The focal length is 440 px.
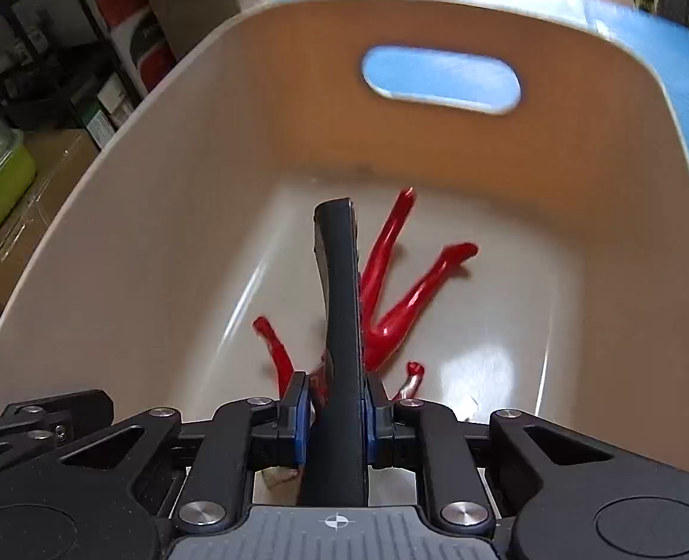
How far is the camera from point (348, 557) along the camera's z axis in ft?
0.16

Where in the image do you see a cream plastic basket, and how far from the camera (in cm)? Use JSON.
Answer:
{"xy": [244, 60], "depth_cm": 20.1}

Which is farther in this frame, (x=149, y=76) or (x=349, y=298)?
(x=149, y=76)

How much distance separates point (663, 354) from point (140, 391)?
212 mm

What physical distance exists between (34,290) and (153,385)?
0.09 meters

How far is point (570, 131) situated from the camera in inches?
7.67

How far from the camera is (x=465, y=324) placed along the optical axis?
0.22m

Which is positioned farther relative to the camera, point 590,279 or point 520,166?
point 520,166

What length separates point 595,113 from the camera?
17.7 cm

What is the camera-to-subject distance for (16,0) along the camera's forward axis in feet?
1.72

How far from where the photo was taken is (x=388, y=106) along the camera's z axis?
232 mm

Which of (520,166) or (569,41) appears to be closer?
(569,41)

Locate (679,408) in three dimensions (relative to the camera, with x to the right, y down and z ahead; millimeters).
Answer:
(93, 35, 94)

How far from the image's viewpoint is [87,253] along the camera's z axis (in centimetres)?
14.9

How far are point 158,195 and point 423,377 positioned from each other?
0.15 metres

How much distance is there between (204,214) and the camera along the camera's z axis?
213 mm

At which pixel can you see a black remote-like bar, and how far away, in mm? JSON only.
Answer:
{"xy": [339, 293], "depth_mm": 143}

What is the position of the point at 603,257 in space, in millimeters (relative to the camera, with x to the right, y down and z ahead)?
(125, -11, 189)

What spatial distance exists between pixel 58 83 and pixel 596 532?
3.443 ft
